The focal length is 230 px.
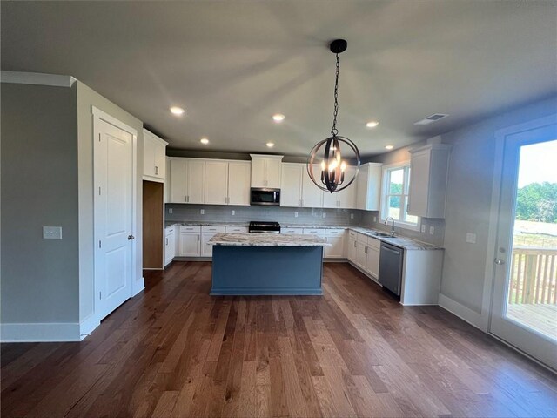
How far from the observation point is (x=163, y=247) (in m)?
4.62

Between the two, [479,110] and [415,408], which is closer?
[415,408]

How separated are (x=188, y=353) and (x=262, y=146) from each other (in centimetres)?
392

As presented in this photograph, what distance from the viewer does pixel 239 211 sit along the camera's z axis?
232 inches

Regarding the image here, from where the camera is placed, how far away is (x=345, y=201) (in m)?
5.92

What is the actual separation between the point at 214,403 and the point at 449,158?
416 centimetres

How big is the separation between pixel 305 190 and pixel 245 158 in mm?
1705

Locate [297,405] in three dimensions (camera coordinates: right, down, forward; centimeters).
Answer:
(14, 145, 173)

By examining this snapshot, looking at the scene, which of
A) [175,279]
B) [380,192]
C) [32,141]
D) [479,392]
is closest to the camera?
[479,392]

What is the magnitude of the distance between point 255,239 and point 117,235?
1.86 m

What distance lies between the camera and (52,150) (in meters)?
2.32

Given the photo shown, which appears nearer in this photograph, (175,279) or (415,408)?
(415,408)

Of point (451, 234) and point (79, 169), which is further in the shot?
point (451, 234)

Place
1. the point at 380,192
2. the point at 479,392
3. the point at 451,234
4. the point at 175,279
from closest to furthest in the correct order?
the point at 479,392 < the point at 451,234 < the point at 175,279 < the point at 380,192

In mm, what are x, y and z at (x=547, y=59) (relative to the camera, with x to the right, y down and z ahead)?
(1967, -1090, 1702)

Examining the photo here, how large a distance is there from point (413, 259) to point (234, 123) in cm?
339

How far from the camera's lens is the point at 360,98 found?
8.25ft

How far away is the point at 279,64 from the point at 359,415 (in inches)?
107

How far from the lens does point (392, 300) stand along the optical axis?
3.68 metres

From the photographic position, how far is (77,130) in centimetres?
234

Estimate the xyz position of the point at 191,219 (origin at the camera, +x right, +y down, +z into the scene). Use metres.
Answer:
(-2.14, 0.25, 5.75)

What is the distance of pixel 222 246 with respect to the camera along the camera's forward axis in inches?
145

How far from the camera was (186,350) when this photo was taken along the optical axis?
231 centimetres
